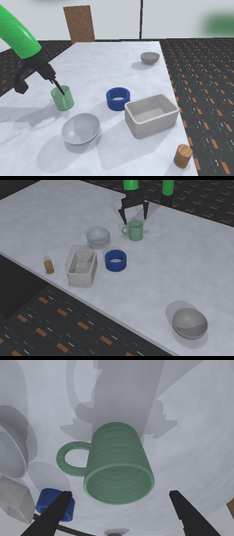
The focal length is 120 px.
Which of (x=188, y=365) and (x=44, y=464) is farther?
(x=44, y=464)

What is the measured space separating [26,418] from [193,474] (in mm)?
353

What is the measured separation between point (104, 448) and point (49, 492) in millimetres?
212

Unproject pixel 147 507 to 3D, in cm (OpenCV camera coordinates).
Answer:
(9.1, 17.6, 31.7)

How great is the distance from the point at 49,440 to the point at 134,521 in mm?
413

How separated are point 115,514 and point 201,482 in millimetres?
277

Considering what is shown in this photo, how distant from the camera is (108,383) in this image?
12.5 cm

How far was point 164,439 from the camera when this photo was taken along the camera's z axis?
6.95 inches

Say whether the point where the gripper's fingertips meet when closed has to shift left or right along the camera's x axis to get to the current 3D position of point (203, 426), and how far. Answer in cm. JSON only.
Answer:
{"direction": "right", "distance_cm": 14.4}

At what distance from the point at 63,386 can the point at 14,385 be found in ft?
0.270

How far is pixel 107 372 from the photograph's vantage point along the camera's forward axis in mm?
117

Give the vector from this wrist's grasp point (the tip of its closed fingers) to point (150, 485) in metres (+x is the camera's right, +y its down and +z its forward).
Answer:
(0.032, -0.003, 0.016)

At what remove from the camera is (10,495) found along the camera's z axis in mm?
193

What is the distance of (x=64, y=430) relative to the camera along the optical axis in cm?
15.7

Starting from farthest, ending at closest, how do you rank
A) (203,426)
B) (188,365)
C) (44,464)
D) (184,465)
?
(184,465)
(44,464)
(203,426)
(188,365)

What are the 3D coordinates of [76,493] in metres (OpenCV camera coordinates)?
(-0.094, 0.105, 0.251)

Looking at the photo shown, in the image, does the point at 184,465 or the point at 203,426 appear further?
the point at 184,465

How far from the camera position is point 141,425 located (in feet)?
0.526

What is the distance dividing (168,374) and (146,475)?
12.8 centimetres

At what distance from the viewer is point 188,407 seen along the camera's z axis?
14.5 centimetres

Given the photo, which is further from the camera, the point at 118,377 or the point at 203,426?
the point at 203,426

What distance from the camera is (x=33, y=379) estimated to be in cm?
10.9

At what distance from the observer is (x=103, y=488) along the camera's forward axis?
145 mm

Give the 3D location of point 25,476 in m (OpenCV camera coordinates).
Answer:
(-0.212, 0.066, 0.214)

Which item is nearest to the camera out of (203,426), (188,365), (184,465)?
(188,365)

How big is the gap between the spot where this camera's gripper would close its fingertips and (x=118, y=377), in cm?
12.6
